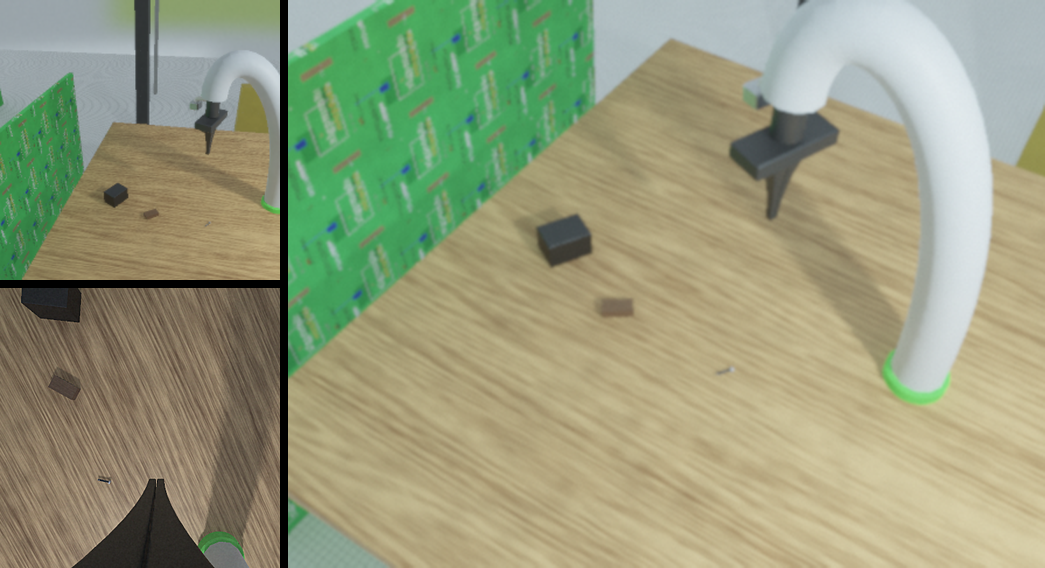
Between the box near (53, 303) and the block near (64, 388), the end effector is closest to the block.
